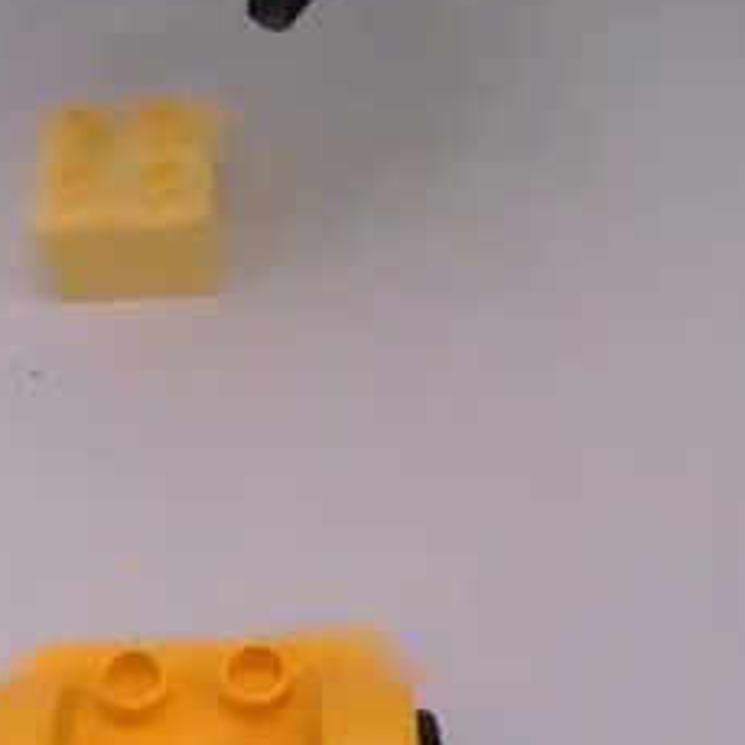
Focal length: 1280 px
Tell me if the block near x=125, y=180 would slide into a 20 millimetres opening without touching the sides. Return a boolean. False
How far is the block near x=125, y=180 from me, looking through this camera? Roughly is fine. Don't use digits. Two hundred thirty-three millimetres.
